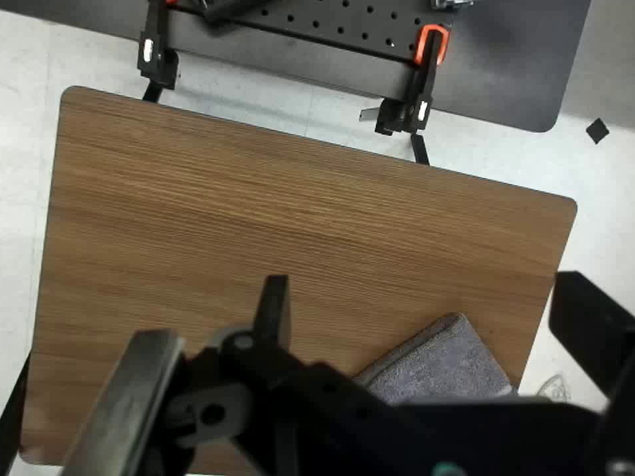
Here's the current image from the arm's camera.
**Question:** What's the z-distance of the point at (495, 340) from the camera? Tell me briefly.
**Answer:** Roughly 66.9 centimeters.

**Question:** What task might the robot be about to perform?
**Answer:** Possibly picking up or manipulating a cloth

**Question:** what is distance of the spot at (314, 59) to the camera
Tell me briefly.
**Answer:** I'd say 52.4 centimeters.

**Question:** what is the distance from camera to the point at (556, 144) minus the distance to the point at (12, 35)
Tell me briefly.
**Answer:** Just about 26.5 centimeters.

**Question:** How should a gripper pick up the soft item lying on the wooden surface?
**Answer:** It should pinch an exposed edge or corner of the fabric and lift it gently.

**Question:** Depth of the towel at (447, 363) from the viewer? Tell me briefly.
**Answer:** Estimated at 64.0 centimeters.

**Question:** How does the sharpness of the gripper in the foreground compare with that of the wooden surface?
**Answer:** The gripper in the foreground appears blurrier than the wooden surface.

